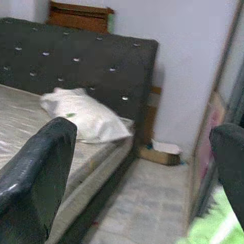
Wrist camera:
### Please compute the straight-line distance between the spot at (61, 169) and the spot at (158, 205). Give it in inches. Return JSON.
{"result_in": 44}

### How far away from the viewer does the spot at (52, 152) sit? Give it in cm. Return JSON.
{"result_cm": 7}

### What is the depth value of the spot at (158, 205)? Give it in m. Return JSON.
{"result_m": 1.09}

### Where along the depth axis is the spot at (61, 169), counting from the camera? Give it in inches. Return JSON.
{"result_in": 3}

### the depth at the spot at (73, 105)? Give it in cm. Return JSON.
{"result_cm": 102}

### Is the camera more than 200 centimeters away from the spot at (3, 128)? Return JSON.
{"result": false}

